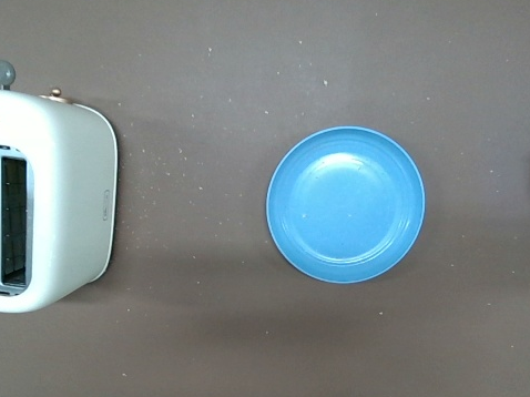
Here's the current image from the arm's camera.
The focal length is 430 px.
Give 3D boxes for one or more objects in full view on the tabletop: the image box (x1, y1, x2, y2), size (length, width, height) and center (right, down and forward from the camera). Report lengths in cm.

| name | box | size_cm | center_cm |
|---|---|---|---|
| blue plate | [266, 126, 425, 283] | [19.5, 19.3, 2.1] | [10.2, 1.1, 56.0] |

